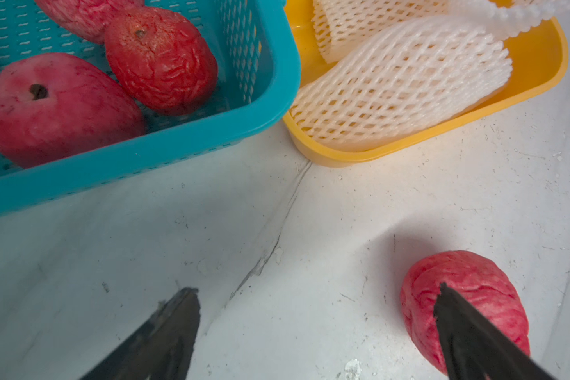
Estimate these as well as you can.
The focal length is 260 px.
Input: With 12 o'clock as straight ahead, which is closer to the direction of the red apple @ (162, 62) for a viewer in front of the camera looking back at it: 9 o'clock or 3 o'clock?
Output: 3 o'clock
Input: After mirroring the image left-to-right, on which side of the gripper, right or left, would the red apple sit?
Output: right
